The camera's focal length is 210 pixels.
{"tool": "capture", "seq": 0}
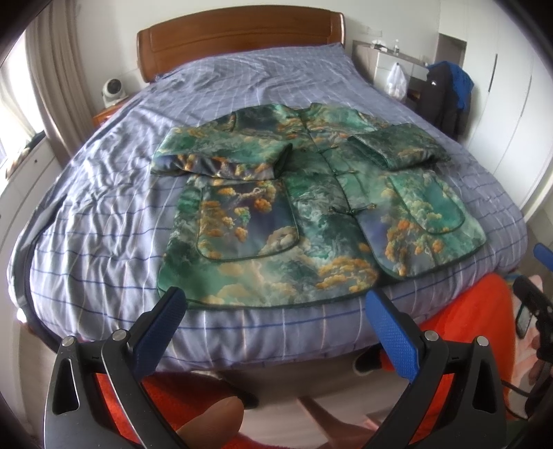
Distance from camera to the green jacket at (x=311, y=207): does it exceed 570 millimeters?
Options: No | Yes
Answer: No
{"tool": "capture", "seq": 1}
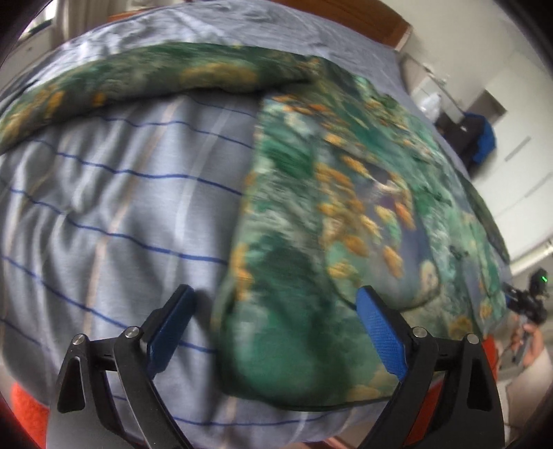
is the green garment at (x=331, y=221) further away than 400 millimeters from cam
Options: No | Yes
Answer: No
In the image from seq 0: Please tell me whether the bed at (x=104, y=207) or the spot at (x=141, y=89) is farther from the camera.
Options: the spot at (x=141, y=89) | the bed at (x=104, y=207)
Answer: the spot at (x=141, y=89)
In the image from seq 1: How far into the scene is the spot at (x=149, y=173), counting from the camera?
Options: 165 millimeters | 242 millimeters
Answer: 165 millimeters
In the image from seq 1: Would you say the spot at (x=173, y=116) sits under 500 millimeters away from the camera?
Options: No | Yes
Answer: Yes
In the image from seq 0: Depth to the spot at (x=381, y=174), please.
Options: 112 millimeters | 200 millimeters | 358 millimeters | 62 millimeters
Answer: 358 millimeters
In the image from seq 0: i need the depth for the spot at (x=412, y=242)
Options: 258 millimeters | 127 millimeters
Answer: 258 millimeters
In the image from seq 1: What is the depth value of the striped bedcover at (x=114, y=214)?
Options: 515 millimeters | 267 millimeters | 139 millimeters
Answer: 139 millimeters
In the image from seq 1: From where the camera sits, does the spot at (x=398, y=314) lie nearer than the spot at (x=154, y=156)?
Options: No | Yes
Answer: Yes
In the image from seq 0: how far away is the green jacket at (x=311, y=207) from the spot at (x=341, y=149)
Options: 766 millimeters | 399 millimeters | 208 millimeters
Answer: 208 millimeters
